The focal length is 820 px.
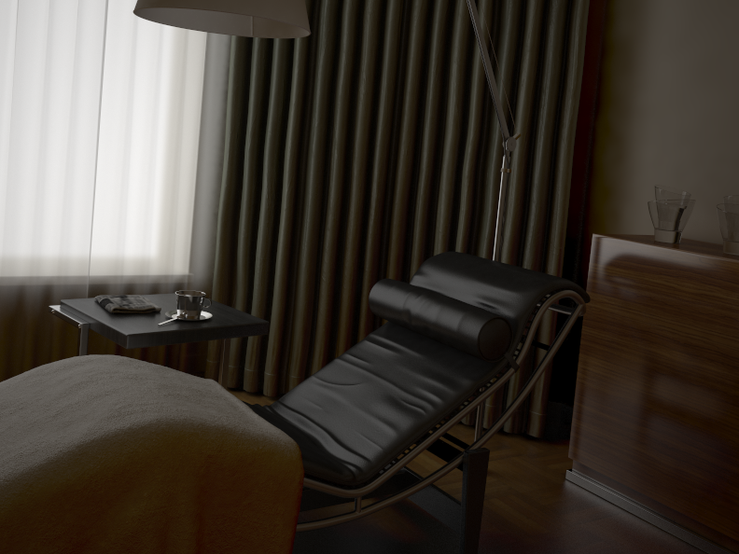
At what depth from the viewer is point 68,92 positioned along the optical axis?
10.8ft

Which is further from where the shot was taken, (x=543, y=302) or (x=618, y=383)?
(x=618, y=383)

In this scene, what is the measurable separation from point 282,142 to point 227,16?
126cm

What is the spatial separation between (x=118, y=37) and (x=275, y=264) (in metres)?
1.15

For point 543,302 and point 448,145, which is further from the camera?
point 448,145

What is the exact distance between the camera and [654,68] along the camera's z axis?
3.16m

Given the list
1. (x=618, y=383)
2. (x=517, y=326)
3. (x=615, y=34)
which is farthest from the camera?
(x=615, y=34)

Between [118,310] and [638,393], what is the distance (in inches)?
67.5

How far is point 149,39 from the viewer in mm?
3421

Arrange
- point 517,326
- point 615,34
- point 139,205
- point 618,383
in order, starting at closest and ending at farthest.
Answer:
point 517,326 → point 618,383 → point 615,34 → point 139,205

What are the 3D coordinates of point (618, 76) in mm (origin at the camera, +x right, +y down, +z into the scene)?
(1026, -823, 3315)

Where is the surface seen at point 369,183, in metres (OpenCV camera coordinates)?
(0.00, -0.41, 3.55)

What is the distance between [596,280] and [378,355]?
0.85 m

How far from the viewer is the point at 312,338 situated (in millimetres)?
3638

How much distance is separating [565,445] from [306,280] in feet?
4.15

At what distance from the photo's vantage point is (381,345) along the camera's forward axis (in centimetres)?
262

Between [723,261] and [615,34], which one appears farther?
[615,34]

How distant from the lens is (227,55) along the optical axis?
11.8ft

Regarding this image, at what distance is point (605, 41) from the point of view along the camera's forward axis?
133 inches

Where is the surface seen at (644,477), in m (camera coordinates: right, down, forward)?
(0.90, 0.65, 2.73)

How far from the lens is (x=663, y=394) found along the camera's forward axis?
266cm

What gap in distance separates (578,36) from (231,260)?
5.79ft

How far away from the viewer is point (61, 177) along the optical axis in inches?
132
